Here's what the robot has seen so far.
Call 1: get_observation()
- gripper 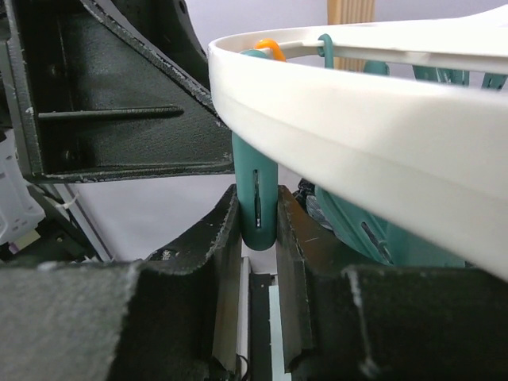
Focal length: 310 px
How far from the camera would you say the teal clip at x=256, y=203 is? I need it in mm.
Estimated at 130 mm.

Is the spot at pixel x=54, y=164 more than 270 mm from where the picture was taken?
no

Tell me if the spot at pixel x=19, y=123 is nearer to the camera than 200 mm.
yes

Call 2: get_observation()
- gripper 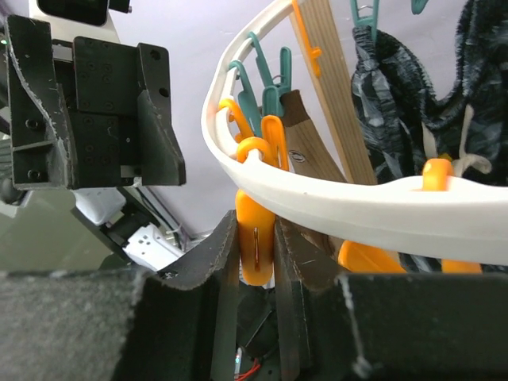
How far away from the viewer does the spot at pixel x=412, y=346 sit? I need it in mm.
Estimated at 38 mm.

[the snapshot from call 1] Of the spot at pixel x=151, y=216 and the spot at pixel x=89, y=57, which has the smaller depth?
The spot at pixel x=89, y=57, by the look of it.

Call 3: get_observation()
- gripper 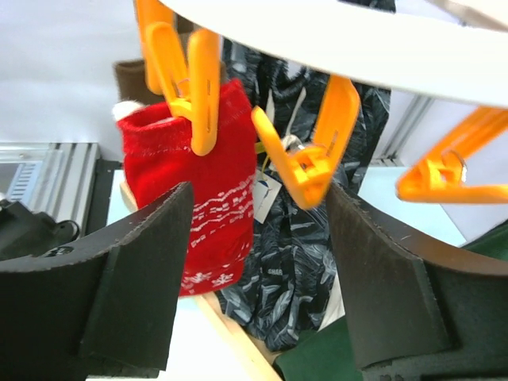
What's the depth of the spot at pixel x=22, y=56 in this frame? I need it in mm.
Depth: 442 mm.

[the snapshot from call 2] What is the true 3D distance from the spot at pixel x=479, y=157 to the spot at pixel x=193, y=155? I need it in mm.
It comes to 511 mm.

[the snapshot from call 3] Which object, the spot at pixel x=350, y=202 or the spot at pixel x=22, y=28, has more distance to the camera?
I'd go with the spot at pixel x=22, y=28.

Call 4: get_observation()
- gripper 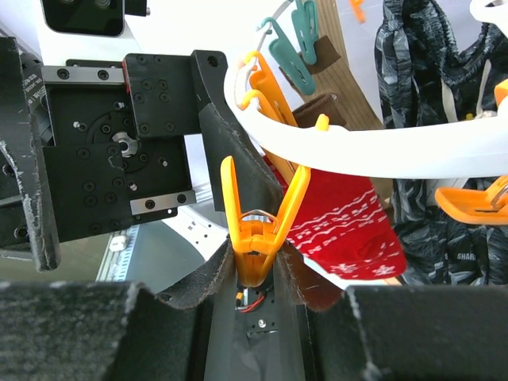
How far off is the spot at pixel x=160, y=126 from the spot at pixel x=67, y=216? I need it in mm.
They're about 76 mm apart.

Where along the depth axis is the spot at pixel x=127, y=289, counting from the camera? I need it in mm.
It's about 39 mm away.

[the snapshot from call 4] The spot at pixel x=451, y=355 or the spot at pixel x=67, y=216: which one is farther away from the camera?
The farther one is the spot at pixel x=67, y=216.

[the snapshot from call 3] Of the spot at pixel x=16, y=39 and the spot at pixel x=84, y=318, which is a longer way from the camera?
The spot at pixel x=16, y=39 is deeper.

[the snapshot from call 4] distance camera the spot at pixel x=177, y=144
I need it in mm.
The spot at pixel x=177, y=144 sits about 221 mm away.

